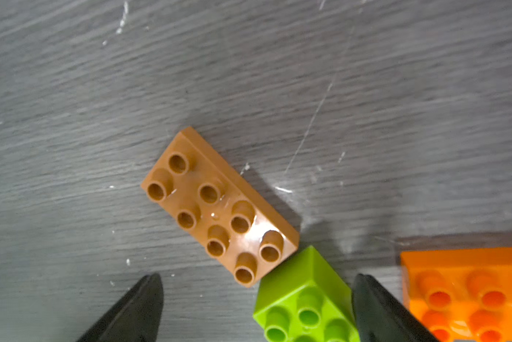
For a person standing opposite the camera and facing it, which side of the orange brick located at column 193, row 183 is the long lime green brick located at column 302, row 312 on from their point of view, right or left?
left

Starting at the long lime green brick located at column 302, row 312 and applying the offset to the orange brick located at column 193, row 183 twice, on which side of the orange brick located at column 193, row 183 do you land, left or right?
left

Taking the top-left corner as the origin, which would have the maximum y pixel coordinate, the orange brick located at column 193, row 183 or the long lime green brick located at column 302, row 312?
the long lime green brick

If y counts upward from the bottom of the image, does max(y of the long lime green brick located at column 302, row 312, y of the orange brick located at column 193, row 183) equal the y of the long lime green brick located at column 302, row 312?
no

